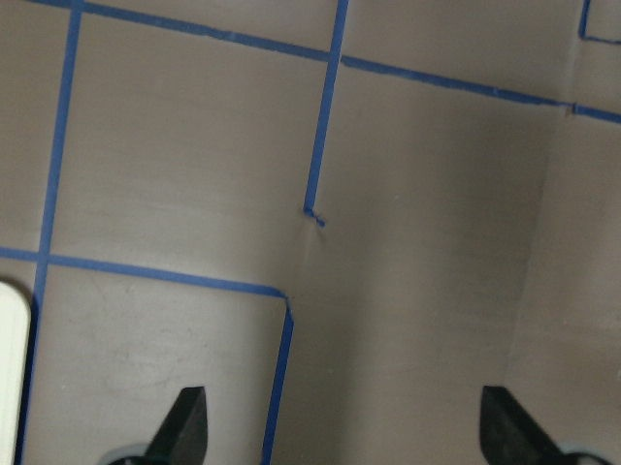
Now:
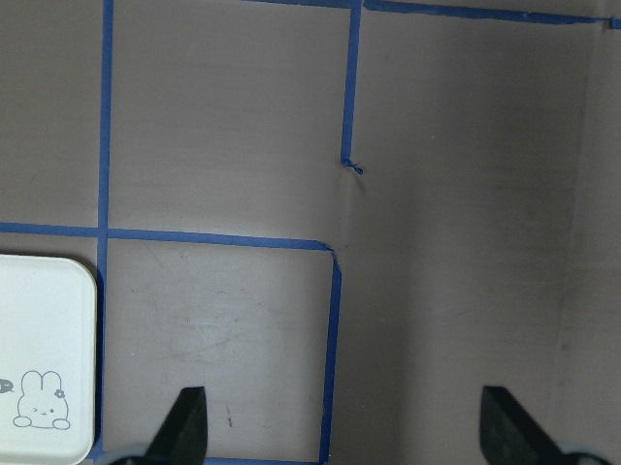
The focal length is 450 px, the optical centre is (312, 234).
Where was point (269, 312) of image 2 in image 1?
[214, 355]
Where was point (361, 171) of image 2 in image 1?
[322, 223]
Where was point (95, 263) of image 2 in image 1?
[31, 289]
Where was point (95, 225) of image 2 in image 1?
[35, 249]
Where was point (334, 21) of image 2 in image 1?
[309, 72]
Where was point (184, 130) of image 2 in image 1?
[144, 160]
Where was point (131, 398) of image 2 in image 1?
[57, 433]
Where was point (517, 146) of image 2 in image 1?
[477, 213]
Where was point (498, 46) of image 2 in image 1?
[469, 114]
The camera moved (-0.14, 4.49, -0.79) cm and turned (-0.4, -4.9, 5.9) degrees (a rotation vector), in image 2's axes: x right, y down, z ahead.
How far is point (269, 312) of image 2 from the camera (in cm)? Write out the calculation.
In image 1: (214, 355)
Lens distortion: small
With the camera's turn undone = (214, 355) rotated by (0.4, 4.9, -5.9) degrees = (266, 357)
Shift in y = 357 - 312 = 45 px
Pixels from centre = 357 - 234 = 123 px
Depth = (focal length · move down - pixels from centre · move ahead) / shift = (450 · 4.49 - 123 · (-0.79)) / 45 = (2020.5 - (-97.17)) / 45 = 2117.67 / 45 = 47.1 cm
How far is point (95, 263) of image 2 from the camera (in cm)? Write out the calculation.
In image 1: (31, 289)
Lens distortion: small
With the camera's turn undone = (31, 289) rotated by (0.4, 4.9, -5.9) degrees = (89, 309)
Shift in y = 309 - 263 = 46 px
Pixels from centre = 309 - 234 = 75 px
Depth = (focal length · move down - pixels from centre · move ahead) / shift = (450 · 4.49 - 75 · (-0.79)) / 46 = (2020.5 - (-59.25)) / 46 = 2079.75 / 46 = 45.2 cm
